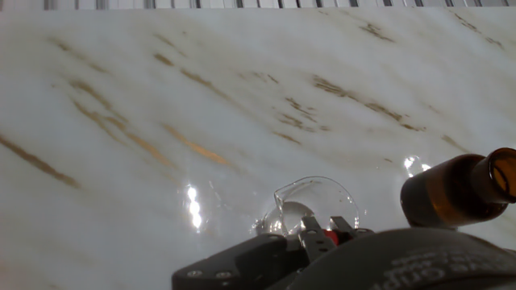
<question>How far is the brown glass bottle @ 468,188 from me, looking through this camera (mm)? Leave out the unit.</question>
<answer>285</answer>
